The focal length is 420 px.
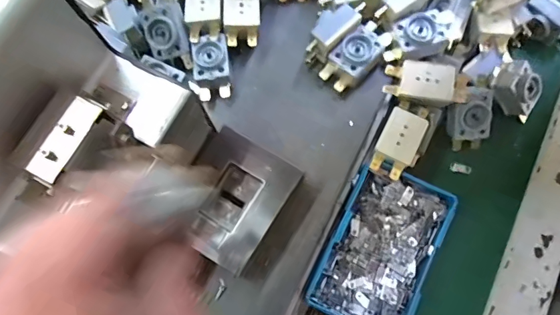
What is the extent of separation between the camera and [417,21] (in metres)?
0.312

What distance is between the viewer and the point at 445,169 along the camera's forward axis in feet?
1.102

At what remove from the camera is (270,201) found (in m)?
0.277

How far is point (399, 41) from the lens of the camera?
0.313m

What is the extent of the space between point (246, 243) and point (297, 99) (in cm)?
11.9

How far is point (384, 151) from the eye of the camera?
30.2 centimetres

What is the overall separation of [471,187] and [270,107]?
17.2 cm

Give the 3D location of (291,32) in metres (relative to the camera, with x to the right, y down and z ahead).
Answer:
(0.009, -0.101, 0.337)

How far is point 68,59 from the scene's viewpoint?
24.0 centimetres

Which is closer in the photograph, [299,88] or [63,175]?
[63,175]

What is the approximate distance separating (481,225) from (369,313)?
11.8 centimetres

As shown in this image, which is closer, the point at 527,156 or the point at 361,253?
the point at 361,253

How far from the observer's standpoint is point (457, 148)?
0.338 metres

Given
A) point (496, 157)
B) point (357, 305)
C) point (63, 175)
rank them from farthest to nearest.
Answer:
point (496, 157)
point (357, 305)
point (63, 175)

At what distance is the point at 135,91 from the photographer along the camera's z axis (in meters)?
0.242

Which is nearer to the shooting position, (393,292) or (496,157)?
(393,292)

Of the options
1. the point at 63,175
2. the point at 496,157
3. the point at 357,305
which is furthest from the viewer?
the point at 496,157

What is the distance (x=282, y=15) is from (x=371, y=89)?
96 millimetres

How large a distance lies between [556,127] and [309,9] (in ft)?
0.722

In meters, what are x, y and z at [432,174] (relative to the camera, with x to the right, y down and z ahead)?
(0.122, 0.014, 0.336)

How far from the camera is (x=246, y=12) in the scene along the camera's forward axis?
31.7cm

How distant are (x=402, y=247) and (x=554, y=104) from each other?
0.579ft

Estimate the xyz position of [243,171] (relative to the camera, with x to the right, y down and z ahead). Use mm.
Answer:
(-25, 10, 285)
